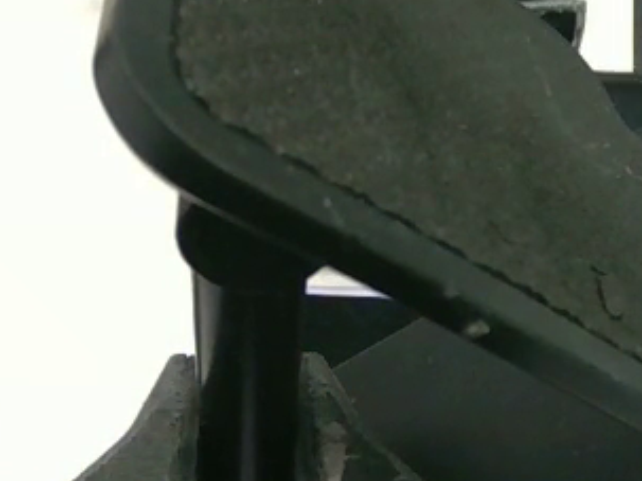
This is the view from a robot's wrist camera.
the point at column 136, row 244 depth value: 41.4 centimetres
the point at column 215, row 361 distance from lens: 9.9 centimetres
camera range to the point at column 541, row 60: 10.7 centimetres
depth reading for the point at column 484, row 191: 7.2 centimetres
range to the point at column 479, row 295: 6.1 centimetres
the point at column 526, row 310 distance from lens: 6.4 centimetres
